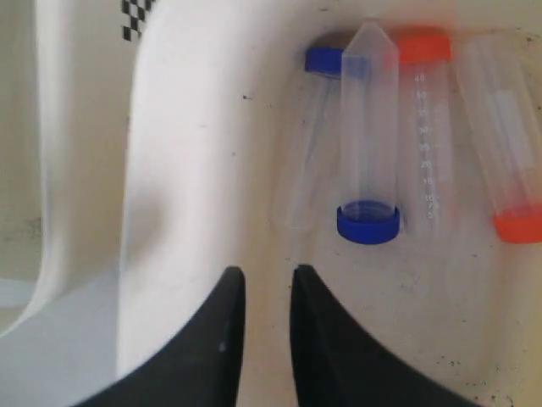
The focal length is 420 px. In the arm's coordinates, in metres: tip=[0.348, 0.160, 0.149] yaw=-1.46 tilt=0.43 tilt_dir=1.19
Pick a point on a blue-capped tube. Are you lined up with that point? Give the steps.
Blue-capped tube: at (368, 162)
Going straight down, the gripper lands at: (346, 214)
Offset right in the image ≈ 0.007 m
Offset up in the image ≈ 0.027 m
Image right, in the arm's axes = (cos(yaw), sin(yaw)) = (cos(-1.46), sin(-1.46)) = (0.111, -0.994)
Image up, in the arm's axes = (-sin(yaw), cos(yaw)) = (0.994, 0.111)
Move = offset right × image right + offset up × image up = 0.007 × (0.111, -0.994) + 0.027 × (0.994, 0.111) = (0.028, -0.004) m
Target = tip + move = (0.348, 0.160) + (0.028, -0.004) = (0.376, 0.156) m
Length of the move = √(0.028² + (-0.004)²) = 0.028 m
Lined up (within 0.02 m)? 0.028 ≥ 0.02, so no
